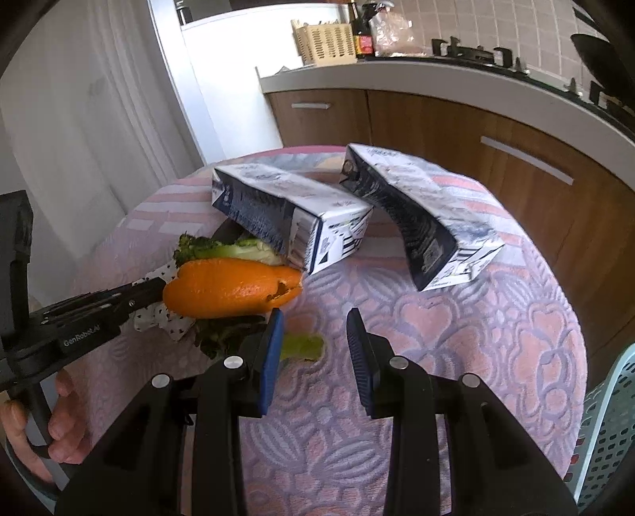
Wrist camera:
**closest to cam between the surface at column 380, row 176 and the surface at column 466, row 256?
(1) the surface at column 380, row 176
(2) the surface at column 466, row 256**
2

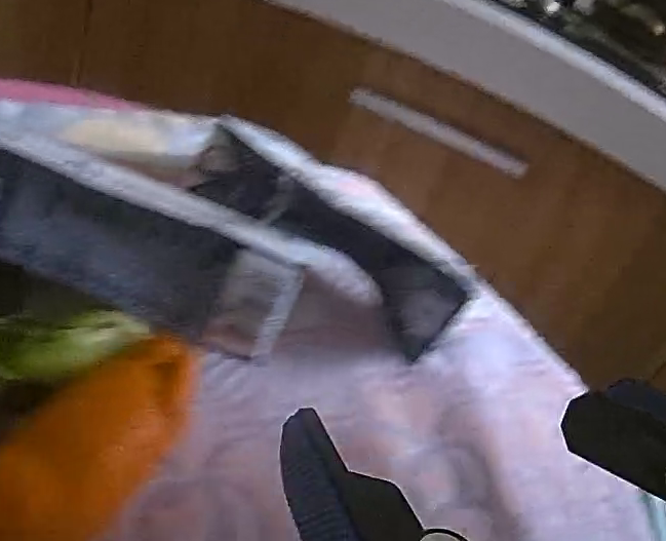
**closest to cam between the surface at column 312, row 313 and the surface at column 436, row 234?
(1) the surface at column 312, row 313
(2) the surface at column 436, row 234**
1

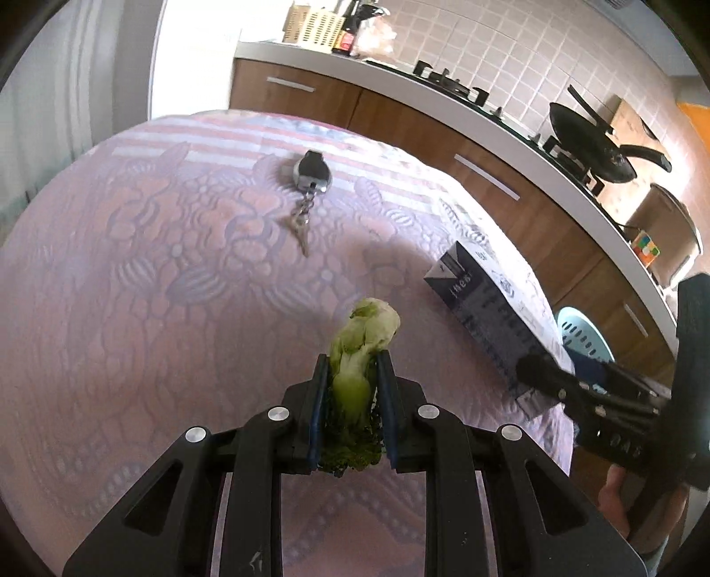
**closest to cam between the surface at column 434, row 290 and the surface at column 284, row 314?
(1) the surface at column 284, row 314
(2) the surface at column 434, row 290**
1

